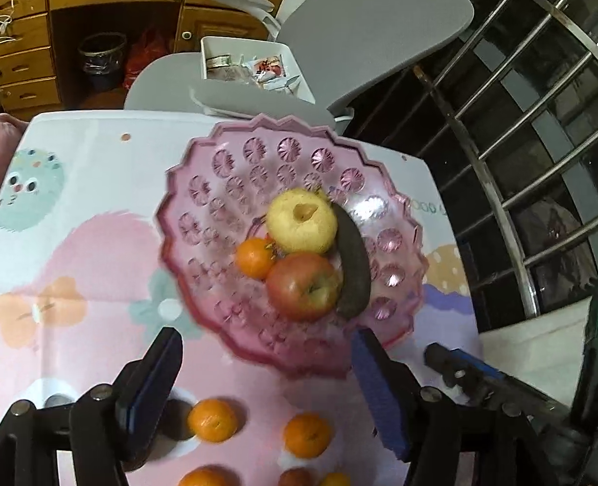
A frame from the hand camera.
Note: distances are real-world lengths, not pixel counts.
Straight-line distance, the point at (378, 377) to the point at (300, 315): 16.5 cm.
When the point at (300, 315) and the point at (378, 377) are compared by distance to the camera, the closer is the point at (378, 377).
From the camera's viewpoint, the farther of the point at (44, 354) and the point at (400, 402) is the point at (44, 354).
